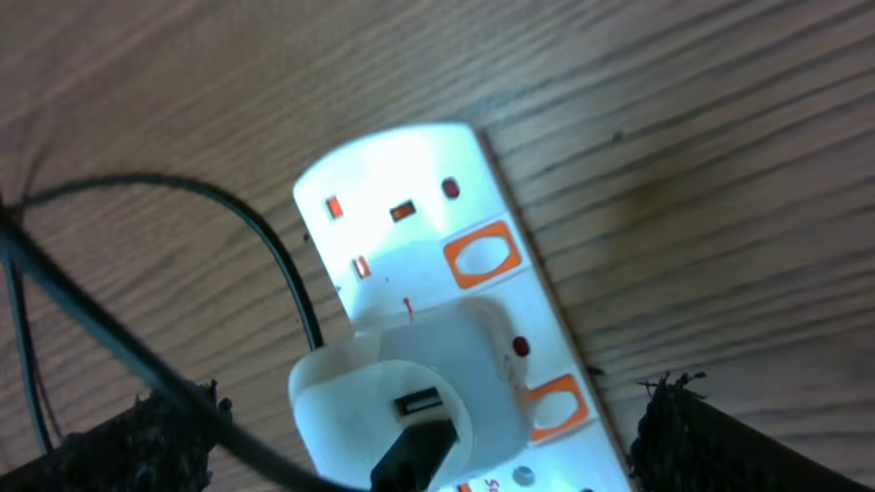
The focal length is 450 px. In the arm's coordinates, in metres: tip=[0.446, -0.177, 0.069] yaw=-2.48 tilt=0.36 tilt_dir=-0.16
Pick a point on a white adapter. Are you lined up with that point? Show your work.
White adapter: pixel (412, 402)
Where the gripper would land: (449, 373)
Error right in the image ≈ -0.010 m
Error up in the image ≈ -0.010 m
Image right, in the arm's axes = (cos(yaw), sin(yaw)) = (cos(-2.48), sin(-2.48)) = (-0.789, -0.614)
Image up, in the arm's axes = (-sin(yaw), cos(yaw)) = (0.614, -0.789)
Move = error right × image right + error up × image up = -0.010 × (-0.789, -0.614) + (-0.010) × (0.614, -0.789) = (0.002, 0.014) m
New position = tip + move = (0.446, -0.177) + (0.002, 0.014) = (0.448, -0.163) m
Length of the move = √(0.002² + 0.014²) = 0.014 m
Lined up (within 0.02 m)? 0.014 < 0.02, so yes
